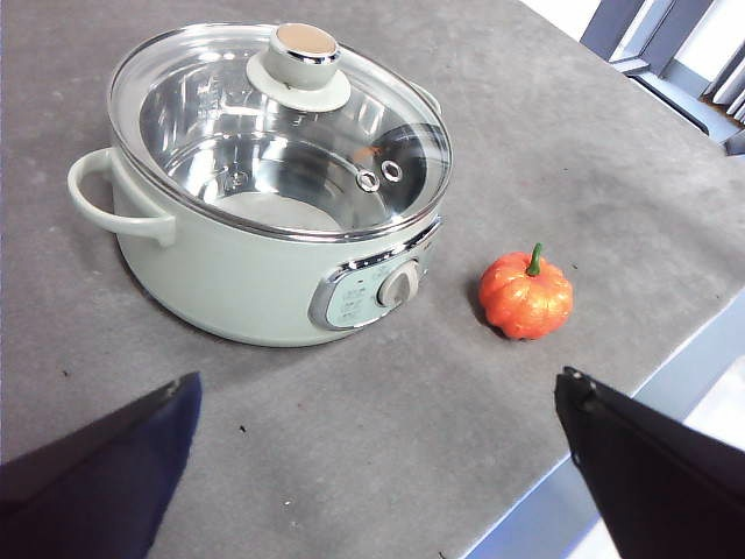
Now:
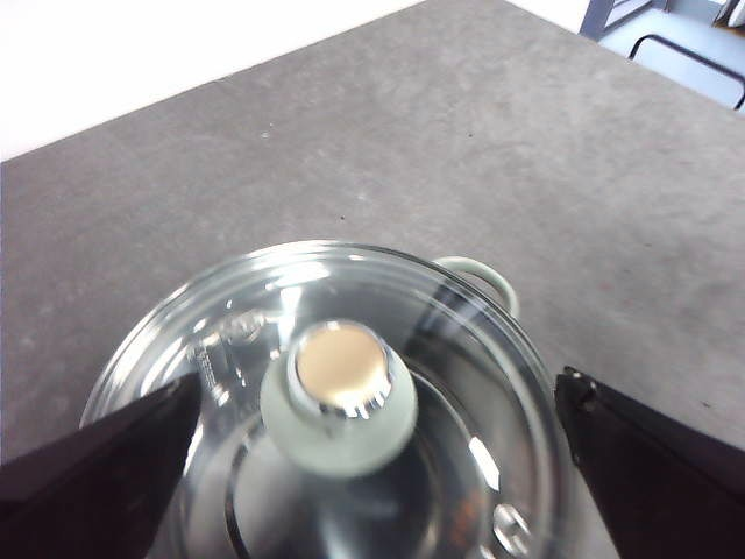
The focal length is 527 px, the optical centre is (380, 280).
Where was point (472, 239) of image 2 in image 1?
hidden
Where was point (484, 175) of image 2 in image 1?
[451, 94]
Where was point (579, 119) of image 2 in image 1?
[539, 80]
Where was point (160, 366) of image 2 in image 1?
[173, 62]
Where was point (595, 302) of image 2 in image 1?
[512, 190]
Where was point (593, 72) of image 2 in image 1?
[561, 55]
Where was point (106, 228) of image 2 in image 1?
[132, 43]
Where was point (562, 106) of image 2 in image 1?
[529, 69]
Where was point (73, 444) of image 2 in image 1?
on the gripper
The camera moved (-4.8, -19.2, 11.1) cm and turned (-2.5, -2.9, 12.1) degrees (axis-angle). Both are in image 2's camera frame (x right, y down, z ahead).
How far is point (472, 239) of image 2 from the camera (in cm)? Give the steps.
Same point in image 1: hidden, so can't triangulate
Depth by eye ≈ 55.8 cm
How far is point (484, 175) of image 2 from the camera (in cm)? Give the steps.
Same point in image 1: (451, 94)
Lens distortion: small
With the camera's turn undone = (451, 94) rotated by (2.5, 2.9, -12.1) degrees = (435, 53)
Shift in y = 53 - 175 = -122 px
Pixels from centre = 53 - 280 = -227 px
Depth = (focal length × move down - pixels from centre × move ahead) / shift = (527 × (-19.2) - (-227) × 11.1) / (-122) = (-10118.4 - (-2519.7)) / (-122) = -7598.7 / (-122) = 62.3 cm
